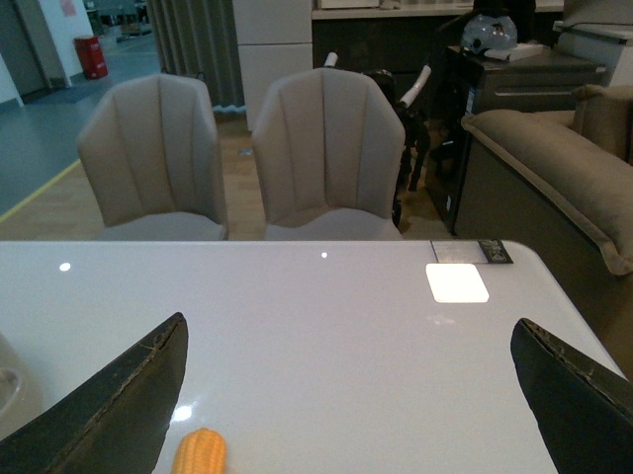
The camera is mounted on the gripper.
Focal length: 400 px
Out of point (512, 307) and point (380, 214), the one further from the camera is point (380, 214).
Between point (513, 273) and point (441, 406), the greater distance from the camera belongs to point (513, 273).
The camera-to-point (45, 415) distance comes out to 6.6 cm.
